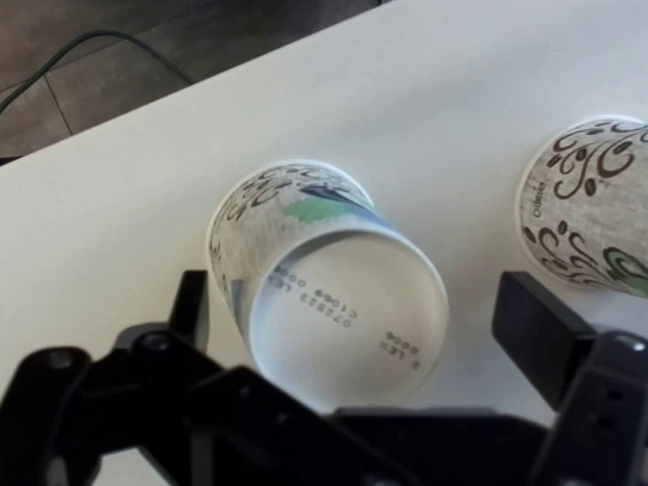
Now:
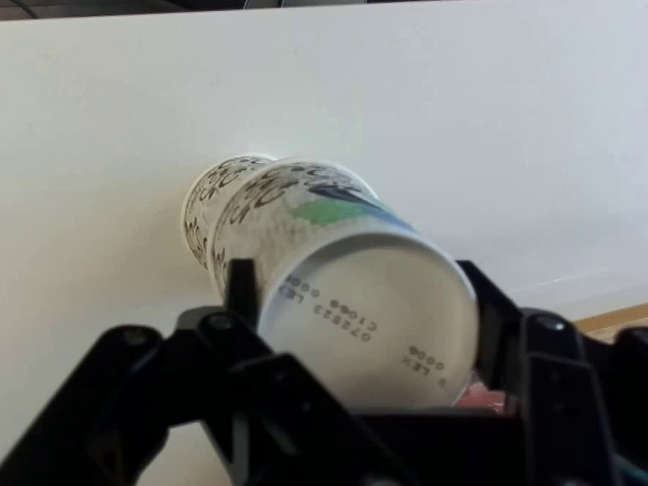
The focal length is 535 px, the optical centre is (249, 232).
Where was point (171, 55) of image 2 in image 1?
[459, 29]
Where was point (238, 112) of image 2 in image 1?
[555, 72]
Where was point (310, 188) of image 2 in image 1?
moved
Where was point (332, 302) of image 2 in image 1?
moved
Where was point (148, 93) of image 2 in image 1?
[441, 84]
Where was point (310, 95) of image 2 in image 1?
[644, 19]
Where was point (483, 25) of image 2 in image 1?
out of view
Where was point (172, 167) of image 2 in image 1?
[487, 165]
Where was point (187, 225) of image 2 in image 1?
[531, 231]
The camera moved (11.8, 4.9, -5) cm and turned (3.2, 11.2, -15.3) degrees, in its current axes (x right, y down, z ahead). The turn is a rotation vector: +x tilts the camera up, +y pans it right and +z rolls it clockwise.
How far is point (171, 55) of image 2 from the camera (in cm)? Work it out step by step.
Same point in image 1: (459, 29)
Lens distortion: small
Corrected for the turn = (459, 29) rotated by (-3.2, -11.2, 15.3) degrees = (382, 118)
Shift in x = 382 − 171 = 211 px
Pixels from centre = 382 − 249 = 133 px
Depth = (focal length × move right − pixels from centre × move ahead) / shift = (535 × 11.8 − 133 × (-5)) / 211 = (6313 − (-665)) / 211 = 6978 / 211 = 33.1 cm
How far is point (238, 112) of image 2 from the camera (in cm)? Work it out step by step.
Same point in image 1: (555, 72)
Lens distortion: small
Corrected for the turn = (555, 72) rotated by (-3.2, -11.2, 15.3) degrees = (451, 181)
Shift in x = 451 − 238 = 213 px
Pixels from centre = 451 − 249 = 202 px
Depth = (focal length × move right − pixels from centre × move ahead) / shift = (535 × 11.8 − 202 × (-5)) / 213 = (6313 − (-1010)) / 213 = 7323 / 213 = 34.4 cm
